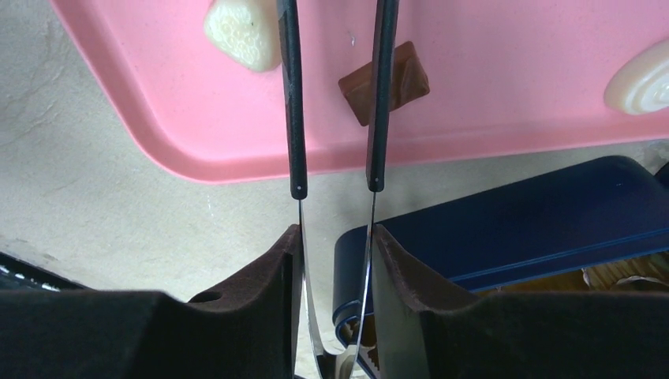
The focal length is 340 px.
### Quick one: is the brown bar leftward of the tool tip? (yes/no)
No

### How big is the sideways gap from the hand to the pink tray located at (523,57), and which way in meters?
0.080 m to the right

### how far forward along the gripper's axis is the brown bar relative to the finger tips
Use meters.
~0.043 m

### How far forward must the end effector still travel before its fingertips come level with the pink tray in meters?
~0.056 m

